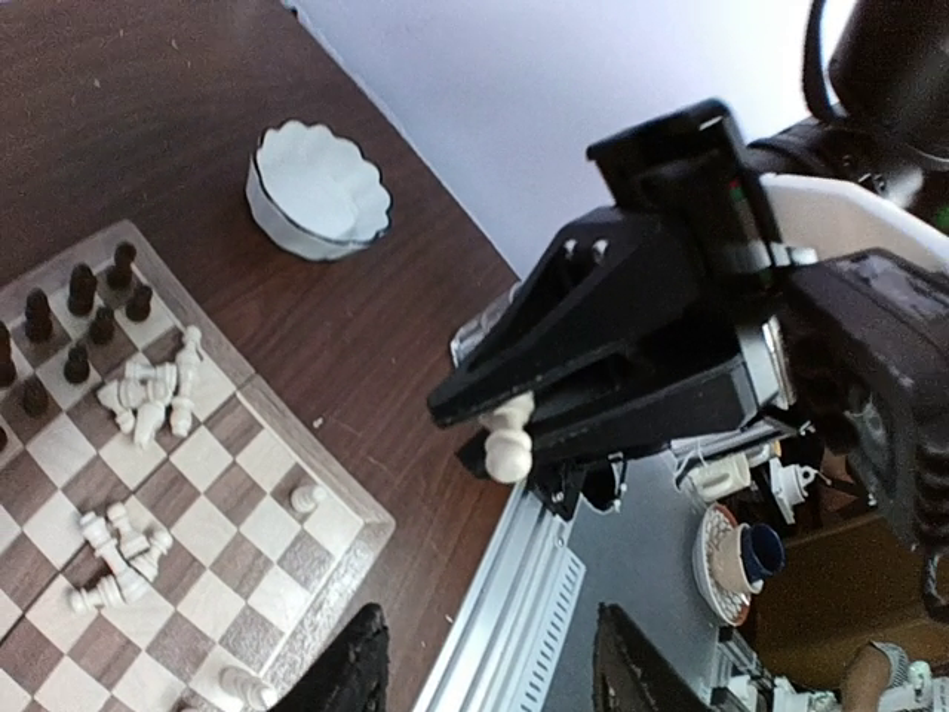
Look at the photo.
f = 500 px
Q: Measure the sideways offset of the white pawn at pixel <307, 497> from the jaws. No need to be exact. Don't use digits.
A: left eleven centimetres
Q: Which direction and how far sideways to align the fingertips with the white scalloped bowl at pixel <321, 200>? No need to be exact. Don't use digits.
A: left sixteen centimetres
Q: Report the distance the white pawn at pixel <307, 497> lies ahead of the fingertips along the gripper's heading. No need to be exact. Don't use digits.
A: seventeen centimetres
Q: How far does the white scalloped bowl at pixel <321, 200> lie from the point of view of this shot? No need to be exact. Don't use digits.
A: forty-three centimetres
